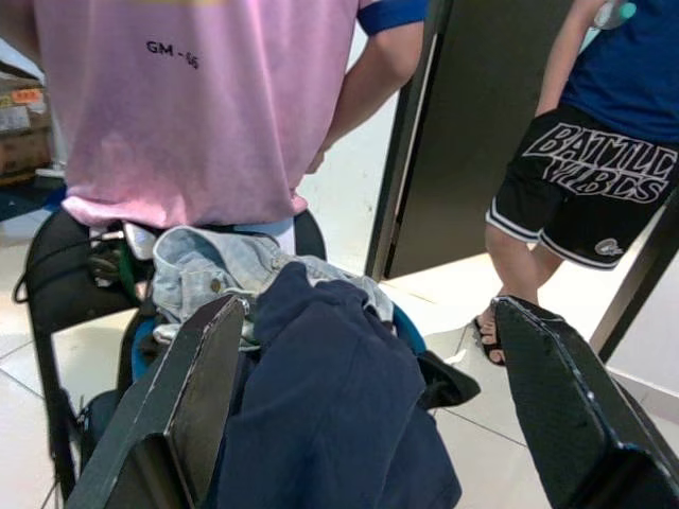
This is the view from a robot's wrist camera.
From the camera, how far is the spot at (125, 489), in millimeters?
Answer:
62 millimeters.
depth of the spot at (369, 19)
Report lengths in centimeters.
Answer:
46.9 centimeters.
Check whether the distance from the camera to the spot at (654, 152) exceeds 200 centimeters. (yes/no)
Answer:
No.
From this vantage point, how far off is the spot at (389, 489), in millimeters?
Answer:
315 millimeters.
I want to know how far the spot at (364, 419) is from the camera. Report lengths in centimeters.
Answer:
26.5 centimeters.
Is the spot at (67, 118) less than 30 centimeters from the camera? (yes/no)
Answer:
No.
